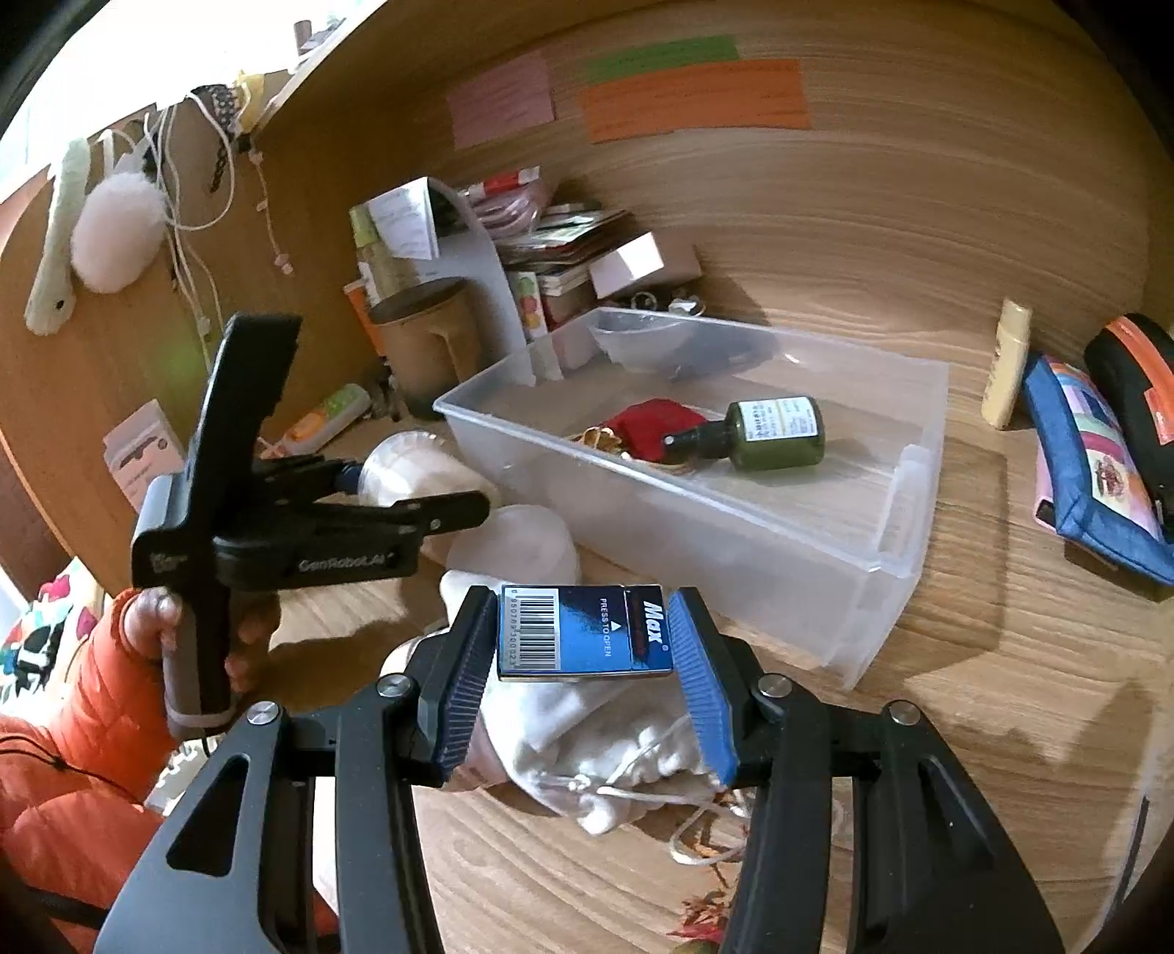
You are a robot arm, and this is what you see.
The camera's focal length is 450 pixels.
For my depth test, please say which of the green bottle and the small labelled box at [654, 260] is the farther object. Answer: the small labelled box
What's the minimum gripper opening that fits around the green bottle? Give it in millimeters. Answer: 38 mm
